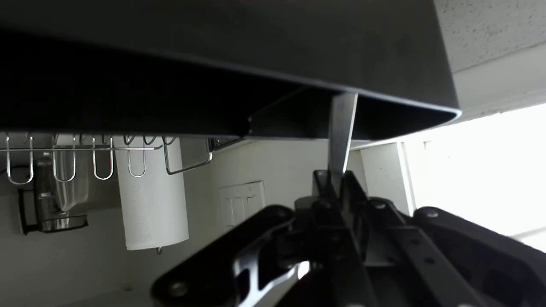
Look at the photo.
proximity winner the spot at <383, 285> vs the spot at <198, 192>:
spot at <383, 285>
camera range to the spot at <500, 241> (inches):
4
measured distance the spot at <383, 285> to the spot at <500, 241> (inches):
2
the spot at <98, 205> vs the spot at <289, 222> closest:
spot at <289, 222>
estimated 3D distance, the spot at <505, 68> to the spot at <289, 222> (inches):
14
